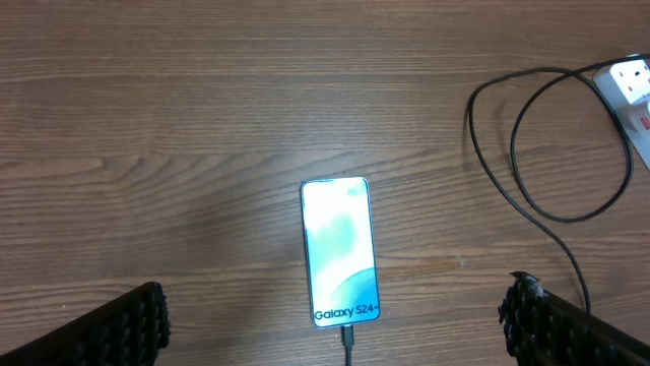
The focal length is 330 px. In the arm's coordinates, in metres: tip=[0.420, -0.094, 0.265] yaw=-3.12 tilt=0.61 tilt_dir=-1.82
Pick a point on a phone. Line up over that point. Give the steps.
Phone: pixel (337, 222)
Where the gripper would land: (278, 245)
Gap right in the picture ≈ 0.064 m
Gap up in the picture ≈ 0.026 m
Picture right, in the arm's axes = (cos(yaw), sin(yaw)) = (cos(-3.12), sin(-3.12)) = (-1.000, -0.022)
Picture up, in the arm's axes = (-sin(yaw), cos(yaw)) = (0.022, -1.000)
Move = gap right × picture right + gap up × picture up = 0.064 × (-1.000, -0.022) + 0.026 × (0.022, -1.000) = (-0.063, -0.027) m
Target = tip + move = (0.420, -0.094) + (-0.063, -0.027) = (0.357, -0.121) m
Length of the move = √((-0.063)² + (-0.027)²) = 0.069 m
Lined up before the move (within 0.02 m)? 0.069 ≥ 0.02, so no
